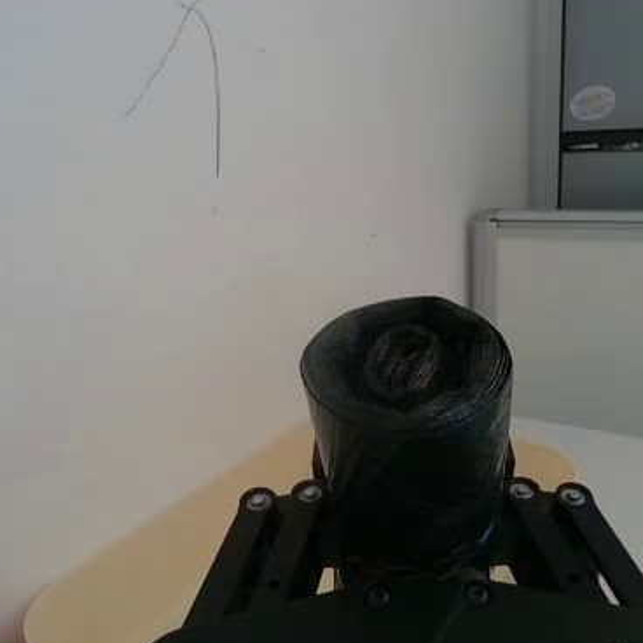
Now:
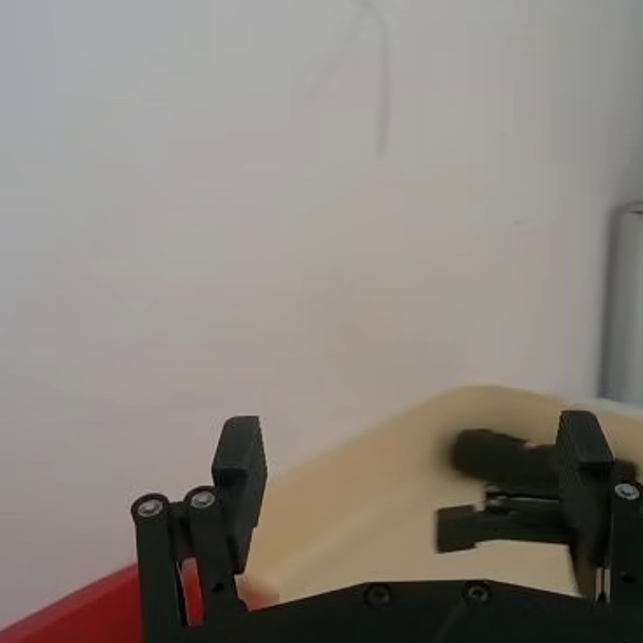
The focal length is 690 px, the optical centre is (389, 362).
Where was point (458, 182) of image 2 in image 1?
[309, 199]
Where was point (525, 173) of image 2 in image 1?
[379, 186]
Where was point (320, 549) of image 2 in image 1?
[183, 608]
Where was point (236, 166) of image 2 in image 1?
[44, 194]
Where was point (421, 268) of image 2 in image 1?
[275, 292]
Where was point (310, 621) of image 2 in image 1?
on the gripper
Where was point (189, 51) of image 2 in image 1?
out of view
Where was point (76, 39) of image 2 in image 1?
out of view
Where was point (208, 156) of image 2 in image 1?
[7, 183]
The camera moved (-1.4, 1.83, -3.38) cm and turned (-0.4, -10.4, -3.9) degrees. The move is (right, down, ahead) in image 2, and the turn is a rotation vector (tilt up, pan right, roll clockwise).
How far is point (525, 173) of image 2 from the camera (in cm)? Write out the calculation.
In image 1: (379, 186)
Lens distortion: small
Corrected for the turn = (379, 186) rotated by (0.4, 10.4, 3.9) degrees = (518, 182)
Shift in y = 182 - 173 = 9 px, too small to triangulate
Depth ≈ 71.7 cm
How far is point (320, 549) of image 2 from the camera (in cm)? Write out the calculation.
In image 1: (183, 608)
Lens distortion: small
Corrected for the turn = (183, 608) rotated by (0.4, 10.4, 3.9) degrees = (299, 584)
Shift in y = 584 - 549 = 35 px
Pixels from centre = 584 - 362 = 222 px
Depth = (focal length * move down - pixels from centre * move ahead) / shift = (690 * 1.83 - 222 * (-3.38)) / 35 = (1262.7 - (-750.36)) / 35 = 2013.06 / 35 = 57.5 cm
